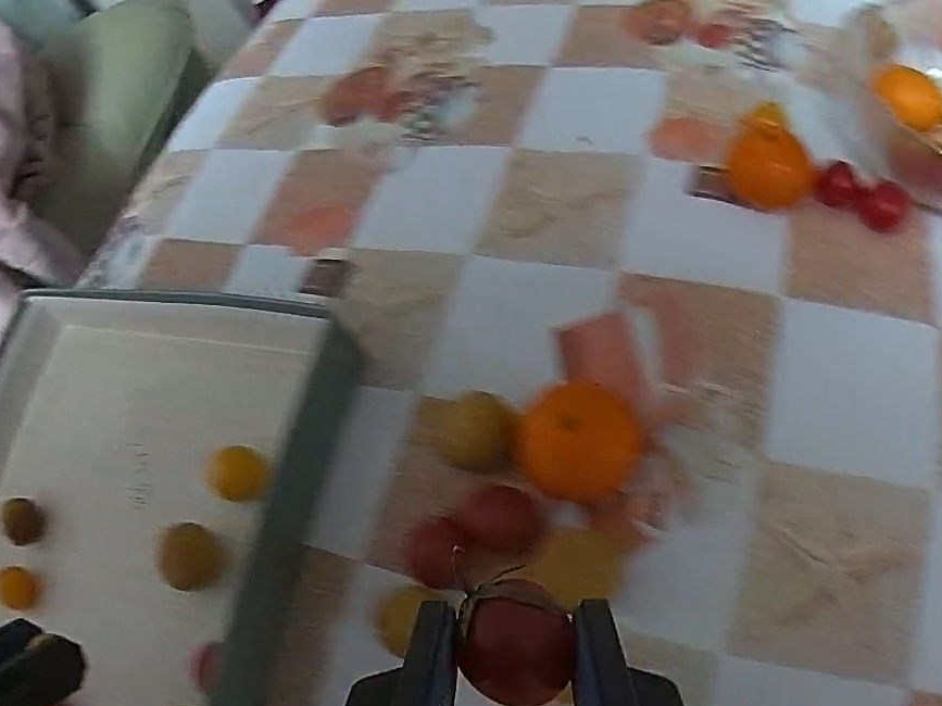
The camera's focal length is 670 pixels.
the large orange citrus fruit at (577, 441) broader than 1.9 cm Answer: yes
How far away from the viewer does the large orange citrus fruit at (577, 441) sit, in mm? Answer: roughly 200 mm
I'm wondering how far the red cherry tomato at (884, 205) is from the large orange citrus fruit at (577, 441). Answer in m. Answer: roughly 0.16 m
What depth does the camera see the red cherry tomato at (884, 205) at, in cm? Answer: roughly 22 cm
